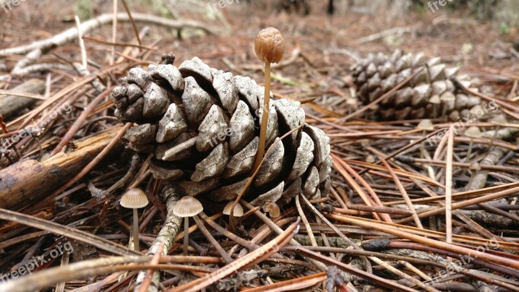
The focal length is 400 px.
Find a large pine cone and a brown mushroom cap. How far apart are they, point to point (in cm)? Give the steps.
Large pine cone: at (220, 133), depth ≈ 17.4 cm
Brown mushroom cap: at (269, 45), depth ≈ 16.3 cm
Difference in the image plane ≈ 4.1 cm
Depth difference = 17.4 − 16.3 = 1.1 cm
Total distance = √(difference in the image plane² + depth difference²) = √(4.1² + 1.1²) = 4.2 cm
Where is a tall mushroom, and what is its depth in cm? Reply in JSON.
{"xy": [266, 56], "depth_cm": 16.6}
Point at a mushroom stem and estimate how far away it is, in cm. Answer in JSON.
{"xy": [264, 118], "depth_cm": 17.2}
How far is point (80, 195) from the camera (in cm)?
20.5
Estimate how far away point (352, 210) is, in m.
0.204
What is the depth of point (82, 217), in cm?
19.4
